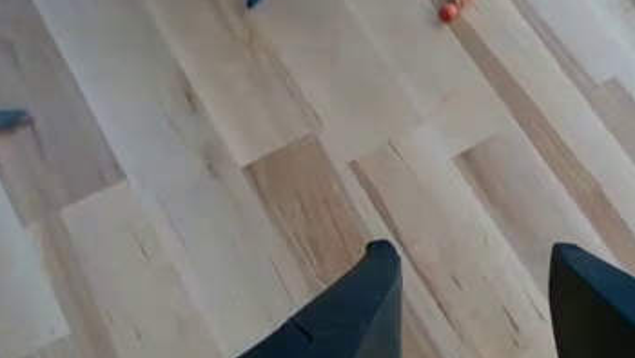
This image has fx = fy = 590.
From the viewpoint of this photo, pixel (146, 164) is 28.0 centimetres away.
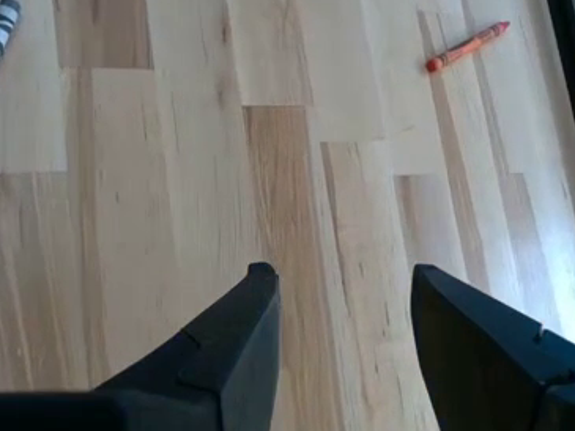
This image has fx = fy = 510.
From the viewpoint of this photo, pixel (192, 176) is 25.6 centimetres away.
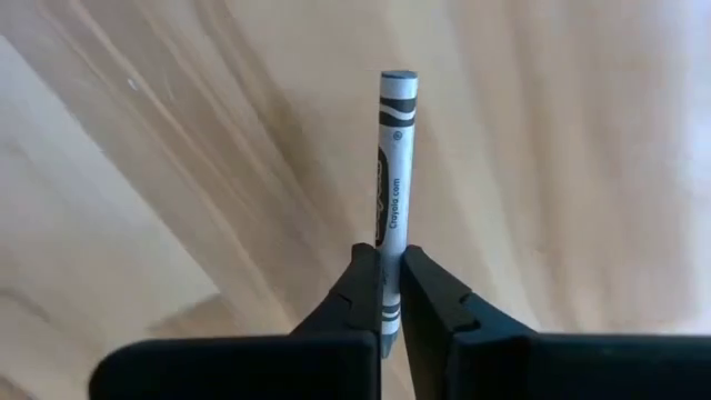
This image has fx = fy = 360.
From the viewpoint of this photo, pixel (314, 30) is 9.6 centimetres away.
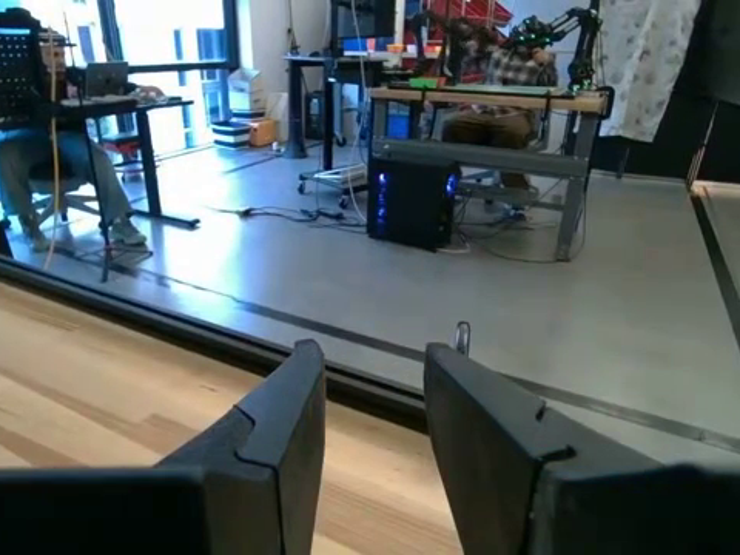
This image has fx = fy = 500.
From the viewpoint of this photo, pixel (544, 150) is 310.9 centimetres away.
